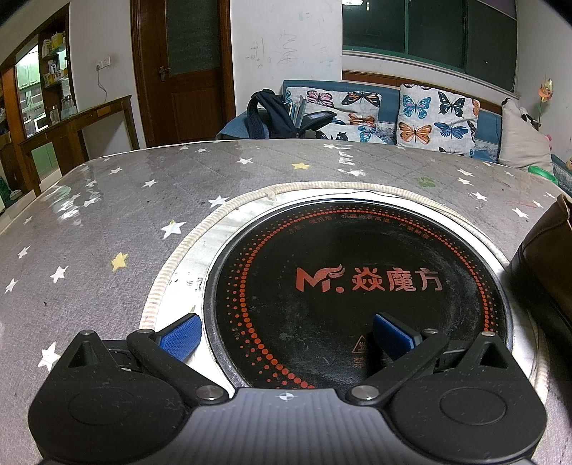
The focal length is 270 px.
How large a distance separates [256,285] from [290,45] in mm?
1864

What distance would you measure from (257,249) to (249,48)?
185.8 centimetres

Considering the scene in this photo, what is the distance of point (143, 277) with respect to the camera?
0.18m

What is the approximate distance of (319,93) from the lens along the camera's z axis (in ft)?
4.63

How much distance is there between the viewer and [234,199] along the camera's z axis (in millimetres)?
267

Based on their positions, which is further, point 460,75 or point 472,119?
point 460,75

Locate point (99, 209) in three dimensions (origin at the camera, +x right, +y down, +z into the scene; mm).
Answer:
(-236, -54, 270)

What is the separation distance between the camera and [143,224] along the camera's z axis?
237 millimetres

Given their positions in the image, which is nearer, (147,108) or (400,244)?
(400,244)

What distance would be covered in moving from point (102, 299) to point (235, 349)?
11.2 cm

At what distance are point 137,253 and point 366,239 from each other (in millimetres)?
197

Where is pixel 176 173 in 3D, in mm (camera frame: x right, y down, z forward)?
(-152, -108, 332)

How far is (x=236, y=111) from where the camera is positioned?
1720mm

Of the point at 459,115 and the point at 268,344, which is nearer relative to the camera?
the point at 268,344

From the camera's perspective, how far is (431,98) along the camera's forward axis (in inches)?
51.08

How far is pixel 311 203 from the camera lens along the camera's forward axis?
10.26 inches

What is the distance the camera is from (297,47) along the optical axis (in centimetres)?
139.5

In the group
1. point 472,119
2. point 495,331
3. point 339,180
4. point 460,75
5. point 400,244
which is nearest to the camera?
point 495,331

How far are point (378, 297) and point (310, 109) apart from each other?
153.0cm

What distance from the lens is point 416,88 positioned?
131.1cm

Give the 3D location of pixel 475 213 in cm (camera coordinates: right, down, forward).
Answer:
(21.6, -4.4, 24.6)

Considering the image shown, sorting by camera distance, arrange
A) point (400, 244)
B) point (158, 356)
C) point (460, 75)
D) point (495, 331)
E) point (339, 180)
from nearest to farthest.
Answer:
1. point (158, 356)
2. point (495, 331)
3. point (400, 244)
4. point (339, 180)
5. point (460, 75)

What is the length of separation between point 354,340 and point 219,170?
275 mm
